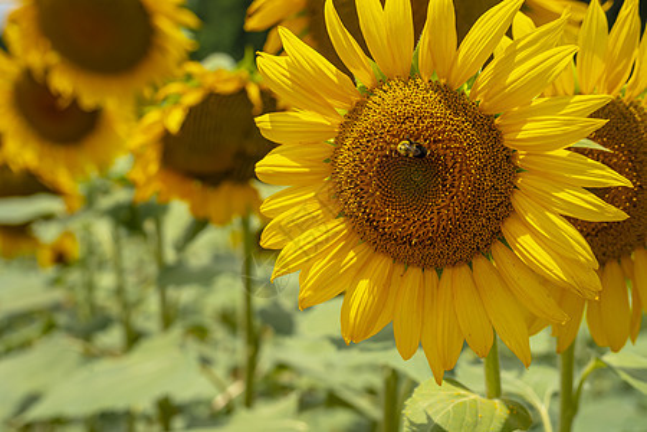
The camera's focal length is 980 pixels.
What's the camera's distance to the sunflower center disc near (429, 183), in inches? 22.0 inches
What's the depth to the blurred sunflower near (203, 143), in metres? 0.833 metres
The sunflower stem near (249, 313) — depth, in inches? 36.8 inches
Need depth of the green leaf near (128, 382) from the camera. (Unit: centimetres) 91.1 centimetres
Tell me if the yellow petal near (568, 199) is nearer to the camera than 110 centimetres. yes
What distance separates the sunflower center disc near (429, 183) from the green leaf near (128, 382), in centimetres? 46.1 centimetres
